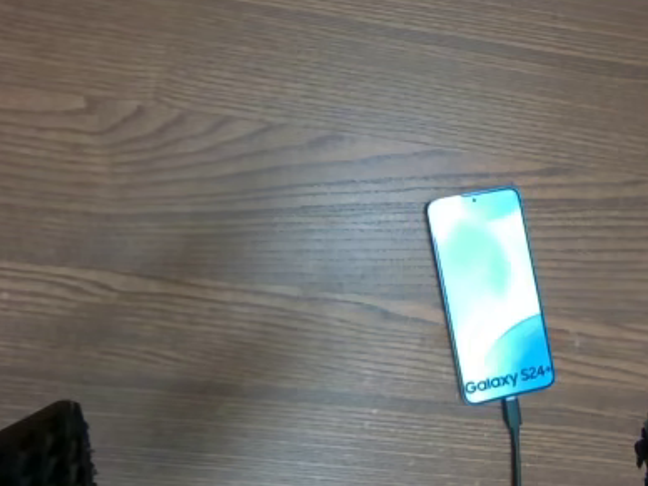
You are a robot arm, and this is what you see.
> What's the depth to the point at 445,109 (cm)?
~42.0 centimeters
> Please tell me the depth of the point at 294,217 as seen from the camera. (in cm)
~40.5 centimeters
> Estimate how far from the lens the point at 366,222 is. (in cm)
~41.0 centimeters
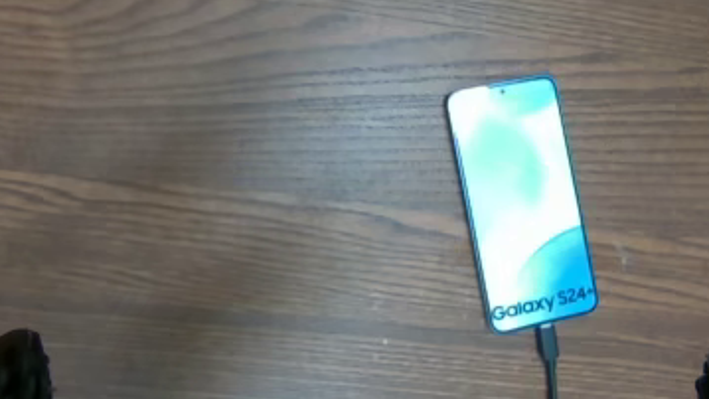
> What's the depth to the point at 299,74 (cm)?
~40.0 centimeters
> Please tell me the depth of the point at 8,74 as seen from the camera. (in cm)
~37.6 centimeters
> Estimate how far from the lens the point at 54,52 is. (in cm)
~37.9 centimeters
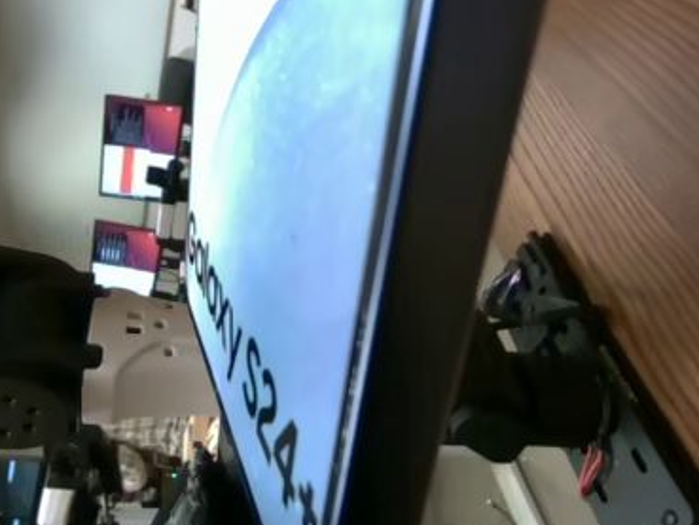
> What's the depth to the point at 635,336 (cm)?
~45.0 centimeters
> Please tell me the depth of the point at 36,198 as seen from the camera. (in cm)
~359.5 centimeters
> Estimate how far from the lens the point at 14,474 is. (in cm)
~419.3 centimeters
